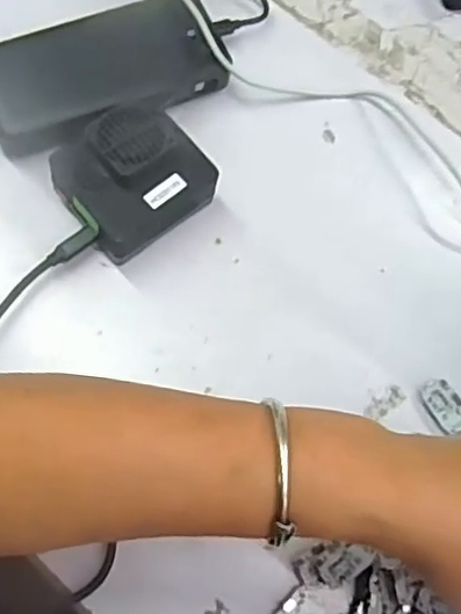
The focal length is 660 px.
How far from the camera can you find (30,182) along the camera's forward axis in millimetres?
402

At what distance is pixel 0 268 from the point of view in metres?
0.379

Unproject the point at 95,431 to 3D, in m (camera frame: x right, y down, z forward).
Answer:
(-0.051, 0.047, 0.247)

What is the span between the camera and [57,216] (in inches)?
15.59

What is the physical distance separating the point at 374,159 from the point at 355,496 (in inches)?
10.42

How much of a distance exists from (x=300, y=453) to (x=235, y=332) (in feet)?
0.504

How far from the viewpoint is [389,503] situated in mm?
239

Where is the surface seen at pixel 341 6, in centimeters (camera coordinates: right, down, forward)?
(7.7, -21.3, 48.2)

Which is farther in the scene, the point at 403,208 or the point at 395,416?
the point at 403,208

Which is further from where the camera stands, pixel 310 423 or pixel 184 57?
pixel 184 57

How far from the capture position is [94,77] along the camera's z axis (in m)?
0.413

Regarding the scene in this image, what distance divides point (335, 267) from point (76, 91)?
0.642 feet

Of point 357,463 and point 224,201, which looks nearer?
point 357,463

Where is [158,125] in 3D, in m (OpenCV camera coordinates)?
(-0.042, -0.104, 0.378)

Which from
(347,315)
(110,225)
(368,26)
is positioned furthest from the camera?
(368,26)

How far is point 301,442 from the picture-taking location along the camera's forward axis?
0.817 feet

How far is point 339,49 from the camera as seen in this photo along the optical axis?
0.471m

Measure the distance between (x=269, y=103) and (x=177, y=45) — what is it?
73 millimetres

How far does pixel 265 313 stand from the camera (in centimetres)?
40.0

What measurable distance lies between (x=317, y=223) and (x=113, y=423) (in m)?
0.223

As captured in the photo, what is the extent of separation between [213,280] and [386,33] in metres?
0.227

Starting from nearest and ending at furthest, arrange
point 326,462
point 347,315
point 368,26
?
point 326,462 < point 347,315 < point 368,26

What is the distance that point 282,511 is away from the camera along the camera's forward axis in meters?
0.241
